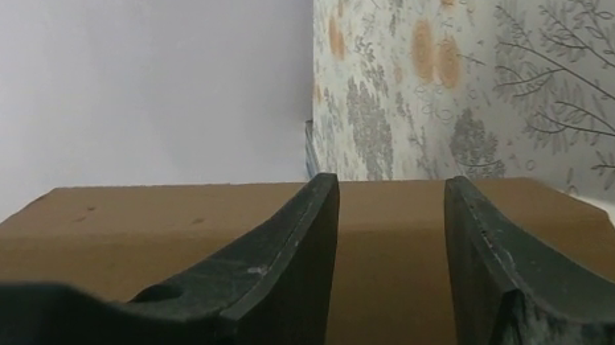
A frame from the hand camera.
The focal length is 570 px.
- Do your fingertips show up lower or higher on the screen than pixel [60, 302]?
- Higher
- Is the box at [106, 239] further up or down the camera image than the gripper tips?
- Down
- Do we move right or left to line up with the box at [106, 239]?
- Left
